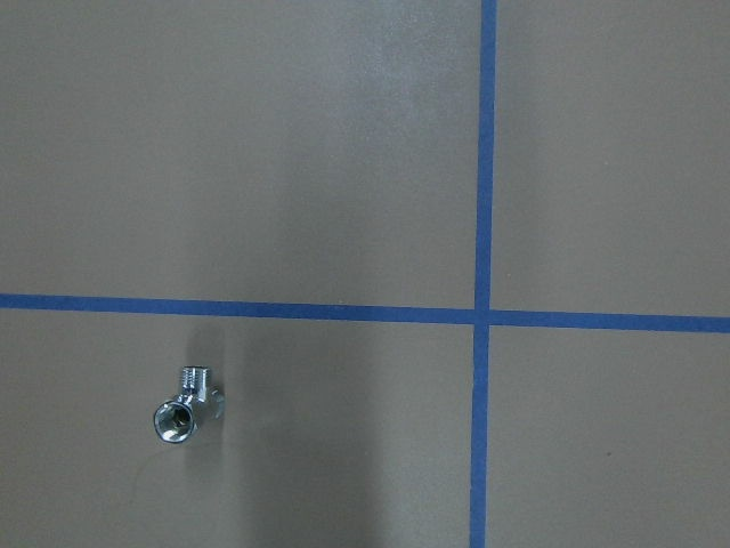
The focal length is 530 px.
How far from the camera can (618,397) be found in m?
0.343

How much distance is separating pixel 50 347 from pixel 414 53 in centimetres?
32.3

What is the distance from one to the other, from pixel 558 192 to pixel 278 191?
18.8 centimetres

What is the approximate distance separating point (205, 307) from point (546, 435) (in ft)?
0.794

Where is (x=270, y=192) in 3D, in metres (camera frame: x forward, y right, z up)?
(0.362, -0.064, 0.055)

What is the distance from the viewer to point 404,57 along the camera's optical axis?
0.362 meters

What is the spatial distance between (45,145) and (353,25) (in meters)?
0.233

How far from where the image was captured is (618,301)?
1.134ft

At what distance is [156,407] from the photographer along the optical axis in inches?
14.16

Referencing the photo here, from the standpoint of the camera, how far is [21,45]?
1.240 ft

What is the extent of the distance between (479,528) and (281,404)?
0.152m

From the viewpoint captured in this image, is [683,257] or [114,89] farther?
[114,89]

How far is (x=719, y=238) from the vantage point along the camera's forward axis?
34.4 centimetres

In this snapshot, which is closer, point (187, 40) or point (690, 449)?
point (690, 449)

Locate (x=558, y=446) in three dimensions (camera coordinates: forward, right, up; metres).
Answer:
(0.343, 0.127, -0.113)

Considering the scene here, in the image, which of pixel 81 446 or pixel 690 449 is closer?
pixel 690 449

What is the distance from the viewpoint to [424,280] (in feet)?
1.160

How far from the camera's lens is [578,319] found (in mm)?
347

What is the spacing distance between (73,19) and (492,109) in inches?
11.95

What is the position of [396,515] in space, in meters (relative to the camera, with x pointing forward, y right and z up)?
(0.347, 0.022, -0.159)

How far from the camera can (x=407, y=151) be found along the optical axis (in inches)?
14.11
